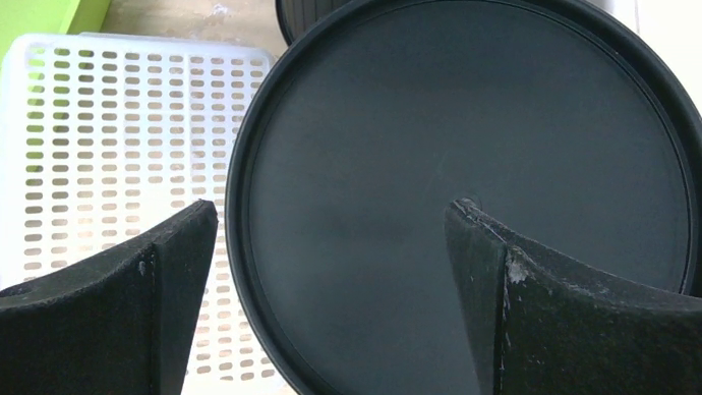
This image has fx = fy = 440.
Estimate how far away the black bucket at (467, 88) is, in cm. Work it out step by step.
True size ~ 23.3 cm
Opposite edges: (234, 277), (680, 87)
Apparent size = sqrt((680 - 234)**2 + (277 - 87)**2) = 485 px
Distance = focal length * true size / apparent size = 440 * 23.3 / 485 = 21.1 cm
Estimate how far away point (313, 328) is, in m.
0.209
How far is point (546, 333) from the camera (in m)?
0.079
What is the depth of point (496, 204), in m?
0.217
